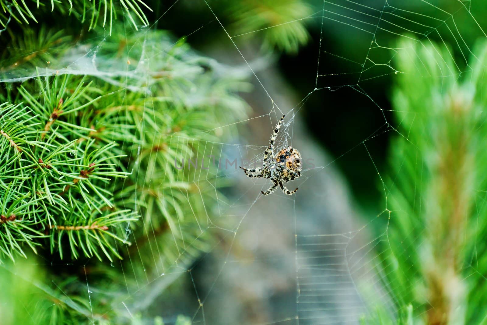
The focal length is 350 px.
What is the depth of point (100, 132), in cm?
15.8
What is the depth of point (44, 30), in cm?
16.4
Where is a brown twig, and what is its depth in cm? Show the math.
Pixel: (80, 227)
Endpoints: (50, 227), (107, 227)
Apparent span = 107 - 50 = 57 px
True span ~ 2.4 cm
Distance from the camera = focal length * true span / apparent span = 350 * 2.4 / 57 = 14.7 cm
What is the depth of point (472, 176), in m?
0.11
